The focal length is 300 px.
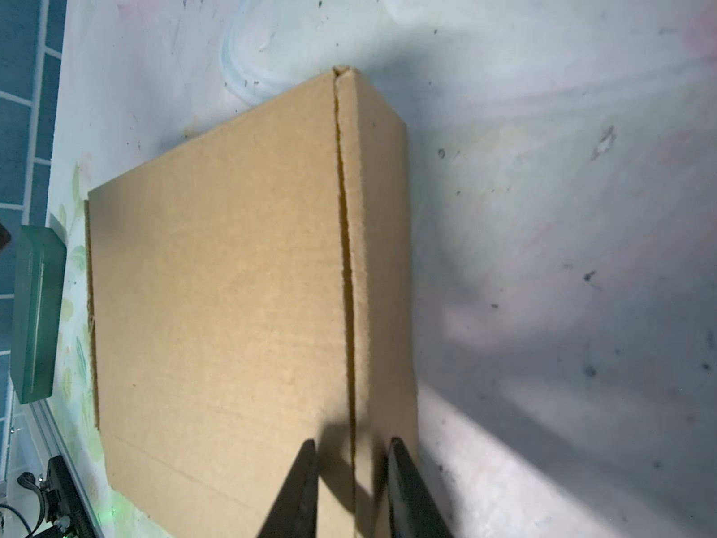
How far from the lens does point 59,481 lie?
0.327 meters

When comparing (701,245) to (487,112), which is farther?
(487,112)

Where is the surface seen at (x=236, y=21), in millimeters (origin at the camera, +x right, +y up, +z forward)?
(-71, 133, 178)

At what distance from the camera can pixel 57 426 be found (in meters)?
0.361

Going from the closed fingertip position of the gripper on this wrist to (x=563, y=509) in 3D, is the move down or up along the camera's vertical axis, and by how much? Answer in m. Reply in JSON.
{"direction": "down", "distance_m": 0.017}

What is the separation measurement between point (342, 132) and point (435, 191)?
46 millimetres

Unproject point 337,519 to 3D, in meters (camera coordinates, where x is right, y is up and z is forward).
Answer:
(-0.007, -0.071, 0.088)

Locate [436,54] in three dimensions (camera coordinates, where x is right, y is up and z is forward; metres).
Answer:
(0.029, 0.075, 0.118)

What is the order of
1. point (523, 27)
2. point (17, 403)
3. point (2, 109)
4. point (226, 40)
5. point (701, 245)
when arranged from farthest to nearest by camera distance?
1. point (17, 403)
2. point (2, 109)
3. point (226, 40)
4. point (523, 27)
5. point (701, 245)

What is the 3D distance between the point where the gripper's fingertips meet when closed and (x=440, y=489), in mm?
49

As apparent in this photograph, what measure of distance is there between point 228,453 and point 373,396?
0.076 metres

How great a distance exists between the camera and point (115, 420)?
0.184m

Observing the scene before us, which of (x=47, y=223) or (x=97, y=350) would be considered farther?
(x=47, y=223)

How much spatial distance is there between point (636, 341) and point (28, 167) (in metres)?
0.614

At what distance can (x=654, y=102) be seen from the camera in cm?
8.7

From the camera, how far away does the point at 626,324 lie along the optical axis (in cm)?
8.9

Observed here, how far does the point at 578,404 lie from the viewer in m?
0.094

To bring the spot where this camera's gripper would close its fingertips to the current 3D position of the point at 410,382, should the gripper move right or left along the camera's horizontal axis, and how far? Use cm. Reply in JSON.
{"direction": "right", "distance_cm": 2.4}

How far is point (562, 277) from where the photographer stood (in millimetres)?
97

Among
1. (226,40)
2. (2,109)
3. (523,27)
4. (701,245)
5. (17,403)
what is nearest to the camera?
(701,245)

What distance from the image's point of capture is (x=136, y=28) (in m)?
0.243

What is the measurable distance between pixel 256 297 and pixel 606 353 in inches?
4.41

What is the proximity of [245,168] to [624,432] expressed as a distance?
5.64 inches

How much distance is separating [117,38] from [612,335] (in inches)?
15.25

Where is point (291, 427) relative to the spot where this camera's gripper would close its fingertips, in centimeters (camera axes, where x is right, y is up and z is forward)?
(-1.8, 0.5, 0.7)

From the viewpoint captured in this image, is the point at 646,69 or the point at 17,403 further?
the point at 17,403

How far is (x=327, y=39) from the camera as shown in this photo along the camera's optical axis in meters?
0.144
